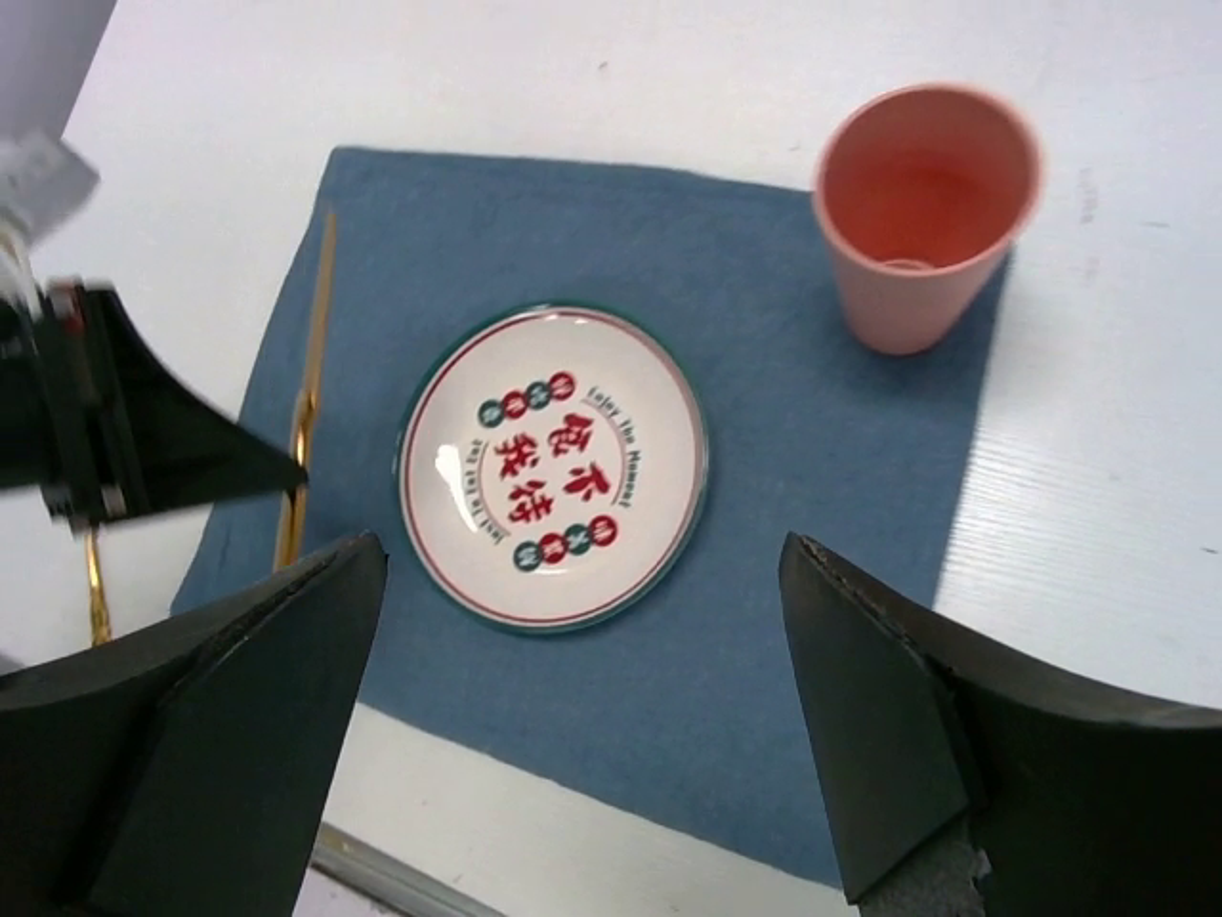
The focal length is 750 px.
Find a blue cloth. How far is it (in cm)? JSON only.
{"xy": [659, 711], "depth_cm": 41.4}
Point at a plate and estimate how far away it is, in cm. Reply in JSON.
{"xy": [554, 463], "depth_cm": 45.9}
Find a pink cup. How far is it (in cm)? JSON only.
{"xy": [927, 180], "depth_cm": 35.3}
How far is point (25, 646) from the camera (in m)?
0.564
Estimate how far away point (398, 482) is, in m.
0.469
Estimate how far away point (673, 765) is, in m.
0.406
